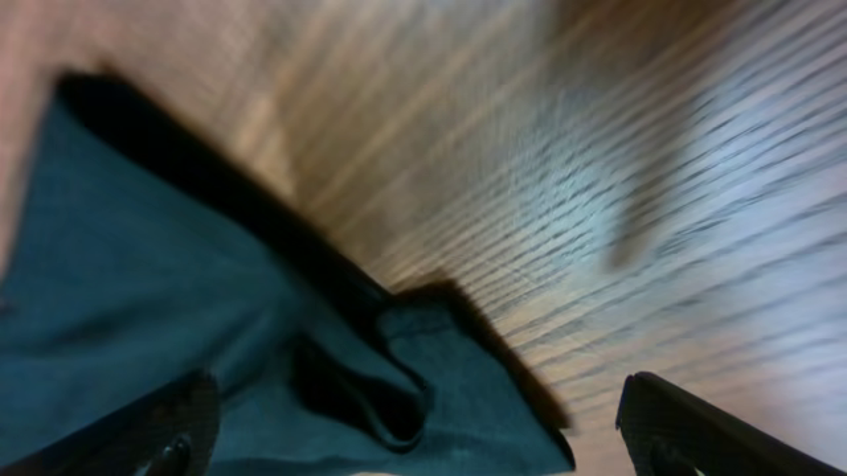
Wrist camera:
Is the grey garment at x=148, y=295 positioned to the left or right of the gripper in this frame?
Left
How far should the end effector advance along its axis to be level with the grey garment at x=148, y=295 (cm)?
5.3 cm
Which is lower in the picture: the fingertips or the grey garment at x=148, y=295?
The fingertips
